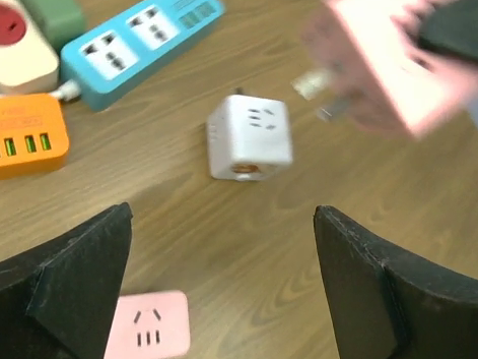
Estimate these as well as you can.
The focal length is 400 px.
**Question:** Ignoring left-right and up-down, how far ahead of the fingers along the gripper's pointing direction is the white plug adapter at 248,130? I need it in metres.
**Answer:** The approach depth from the fingertips to the white plug adapter at 248,130 is about 0.143 m.

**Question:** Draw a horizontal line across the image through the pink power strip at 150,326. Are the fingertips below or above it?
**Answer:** In the image, the fingertips are above the pink power strip at 150,326.

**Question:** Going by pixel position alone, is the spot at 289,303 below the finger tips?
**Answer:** Yes.

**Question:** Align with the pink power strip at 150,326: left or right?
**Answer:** To bring the tool in line with the pink power strip at 150,326, nudge it left.

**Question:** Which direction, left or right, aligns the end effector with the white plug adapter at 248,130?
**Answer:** With the gripper as reference, the white plug adapter at 248,130 sits to the right.

